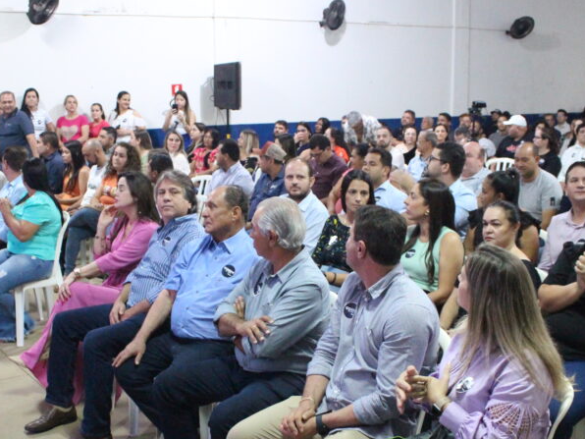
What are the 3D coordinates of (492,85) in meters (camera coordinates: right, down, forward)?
(3.45, -2.30, 13.98)

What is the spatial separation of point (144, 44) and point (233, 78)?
121 cm

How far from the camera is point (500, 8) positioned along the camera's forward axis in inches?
544

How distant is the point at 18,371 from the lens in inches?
167

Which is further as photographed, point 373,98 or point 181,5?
point 373,98

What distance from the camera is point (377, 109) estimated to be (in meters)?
12.6

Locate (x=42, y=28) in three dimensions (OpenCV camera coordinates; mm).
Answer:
(-2904, -2207, 9309)

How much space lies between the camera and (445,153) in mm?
4959

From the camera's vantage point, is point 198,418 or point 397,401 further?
point 198,418

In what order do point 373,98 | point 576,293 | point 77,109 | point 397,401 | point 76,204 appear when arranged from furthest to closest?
point 373,98, point 77,109, point 76,204, point 576,293, point 397,401

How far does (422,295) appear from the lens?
230 centimetres

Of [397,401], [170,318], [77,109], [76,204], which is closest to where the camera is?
[397,401]

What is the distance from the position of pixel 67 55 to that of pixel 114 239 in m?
6.14

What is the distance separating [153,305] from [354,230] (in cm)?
127

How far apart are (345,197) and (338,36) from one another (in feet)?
27.3

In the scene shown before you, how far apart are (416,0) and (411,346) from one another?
37.2 ft

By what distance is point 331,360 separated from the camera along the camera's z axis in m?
2.49

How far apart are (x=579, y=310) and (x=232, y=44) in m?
8.66

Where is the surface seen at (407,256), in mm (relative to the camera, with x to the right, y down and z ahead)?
(515, 168, 3561)

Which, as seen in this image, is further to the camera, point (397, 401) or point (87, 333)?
point (87, 333)

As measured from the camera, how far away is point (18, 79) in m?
9.21

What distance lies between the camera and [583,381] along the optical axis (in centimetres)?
272

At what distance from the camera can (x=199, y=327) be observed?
312 cm
